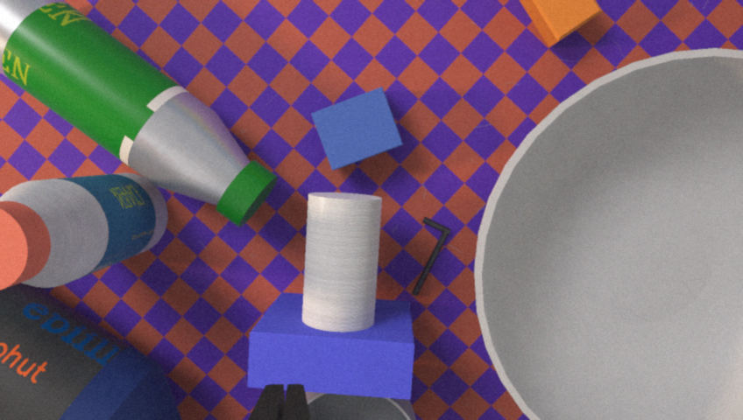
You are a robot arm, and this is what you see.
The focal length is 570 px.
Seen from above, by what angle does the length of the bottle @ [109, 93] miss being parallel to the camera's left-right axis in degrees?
about 36°
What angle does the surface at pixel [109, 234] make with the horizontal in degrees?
about 89°
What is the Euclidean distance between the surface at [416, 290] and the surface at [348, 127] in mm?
about 90 millimeters
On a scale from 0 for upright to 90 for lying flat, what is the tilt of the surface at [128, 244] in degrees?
about 0°
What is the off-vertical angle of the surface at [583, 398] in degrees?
about 36°
